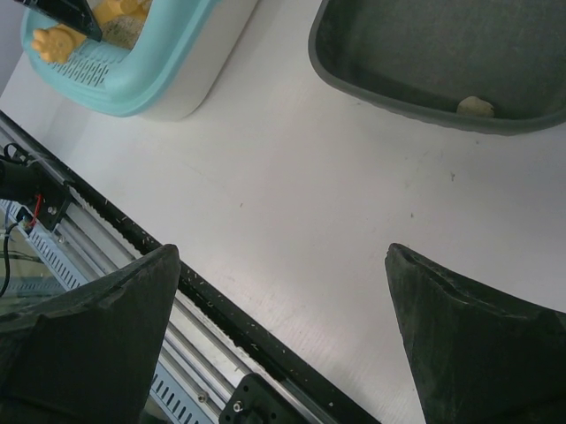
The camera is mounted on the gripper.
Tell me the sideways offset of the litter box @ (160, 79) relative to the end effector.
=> left: 136mm
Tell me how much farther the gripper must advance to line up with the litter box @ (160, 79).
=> 274mm
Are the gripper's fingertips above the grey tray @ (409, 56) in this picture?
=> no
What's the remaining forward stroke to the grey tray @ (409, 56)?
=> 275mm
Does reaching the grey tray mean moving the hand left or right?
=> right
